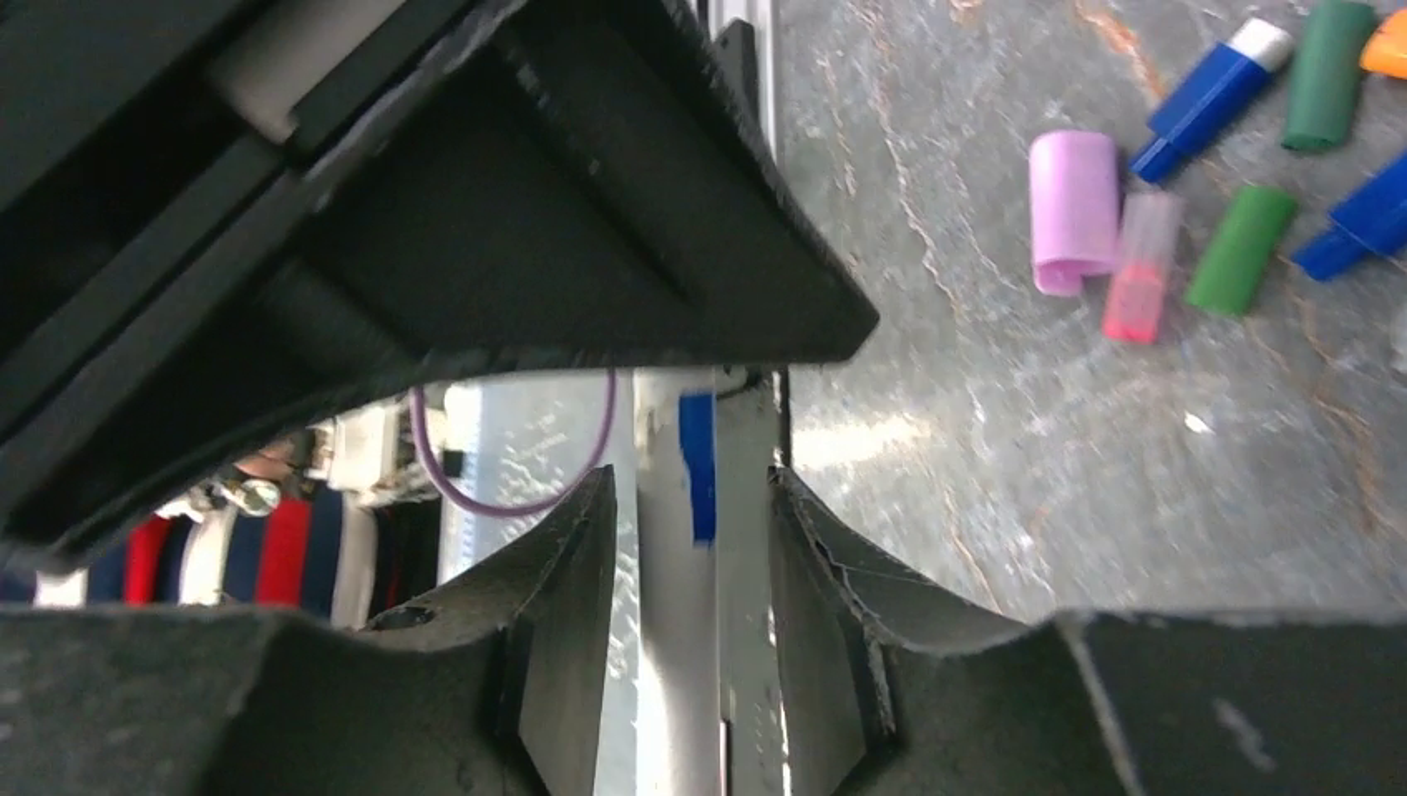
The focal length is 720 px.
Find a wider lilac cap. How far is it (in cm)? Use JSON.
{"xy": [1072, 153], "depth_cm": 20.1}
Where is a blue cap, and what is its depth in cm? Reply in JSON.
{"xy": [1336, 249], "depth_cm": 15.7}
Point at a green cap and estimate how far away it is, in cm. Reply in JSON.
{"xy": [1223, 286], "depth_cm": 17.5}
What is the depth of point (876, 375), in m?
0.279
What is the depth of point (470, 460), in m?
0.723
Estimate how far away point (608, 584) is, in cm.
12.6
